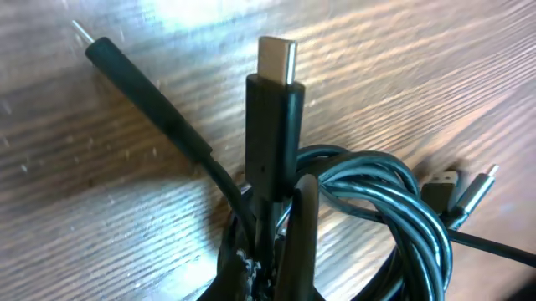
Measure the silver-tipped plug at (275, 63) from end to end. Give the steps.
Actual size ≈ 1.1 cm
Endpoints: (274, 81), (277, 37)
Apparent size = √((277 - 274)² + (81 - 37)²) = 44 px
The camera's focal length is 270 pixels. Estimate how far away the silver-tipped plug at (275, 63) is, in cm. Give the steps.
Distance from the camera = focal length · actual size / apparent size = 270 · 1.1 / 44 = 6.8 cm
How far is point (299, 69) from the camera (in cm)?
12.0
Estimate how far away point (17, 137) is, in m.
0.089
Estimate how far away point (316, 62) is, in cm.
12.2
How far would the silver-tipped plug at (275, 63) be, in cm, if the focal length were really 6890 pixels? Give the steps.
Distance from the camera = focal length · actual size / apparent size = 6890 · 1.1 / 44 = 172.3 cm
